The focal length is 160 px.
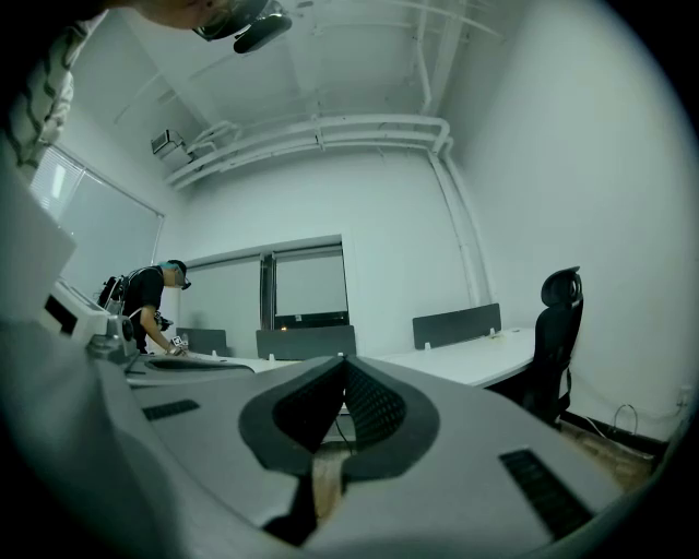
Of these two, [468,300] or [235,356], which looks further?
[235,356]

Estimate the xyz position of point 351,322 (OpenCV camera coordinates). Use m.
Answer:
(0.037, 0.350, 1.274)

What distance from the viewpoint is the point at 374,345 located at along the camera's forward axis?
1236 millimetres

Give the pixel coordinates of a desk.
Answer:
(481,359)

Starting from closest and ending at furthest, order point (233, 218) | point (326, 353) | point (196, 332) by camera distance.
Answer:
point (326, 353), point (196, 332), point (233, 218)

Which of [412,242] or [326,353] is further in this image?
[412,242]

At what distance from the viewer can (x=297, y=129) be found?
1.223 meters

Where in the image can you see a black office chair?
[557,326]

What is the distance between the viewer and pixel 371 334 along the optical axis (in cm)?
125.4

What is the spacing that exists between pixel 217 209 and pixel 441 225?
248.3 centimetres

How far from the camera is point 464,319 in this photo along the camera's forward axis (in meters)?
1.099

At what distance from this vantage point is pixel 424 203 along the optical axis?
4.771 ft

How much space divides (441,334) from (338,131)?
7.078 feet

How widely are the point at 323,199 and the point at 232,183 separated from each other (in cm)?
130.9

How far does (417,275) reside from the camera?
1323mm

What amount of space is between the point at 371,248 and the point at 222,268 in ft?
5.346

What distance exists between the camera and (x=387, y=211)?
1457 millimetres

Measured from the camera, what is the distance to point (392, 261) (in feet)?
4.461

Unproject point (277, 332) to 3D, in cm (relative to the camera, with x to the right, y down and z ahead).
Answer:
(-53.6, 42.6, 121.0)
